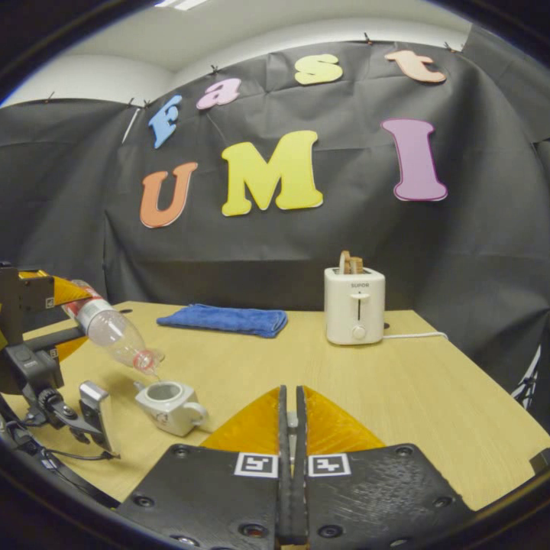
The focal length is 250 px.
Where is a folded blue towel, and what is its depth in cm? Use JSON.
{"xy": [222, 319], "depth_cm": 68.5}
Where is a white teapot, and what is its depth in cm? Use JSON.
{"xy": [171, 406], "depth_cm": 22.4}
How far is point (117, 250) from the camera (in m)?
1.12
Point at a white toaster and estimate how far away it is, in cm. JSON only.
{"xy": [354, 304], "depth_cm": 51.1}
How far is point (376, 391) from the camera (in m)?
0.35
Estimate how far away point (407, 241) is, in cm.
68.4
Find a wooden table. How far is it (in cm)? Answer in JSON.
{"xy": [414, 397], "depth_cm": 31.3}
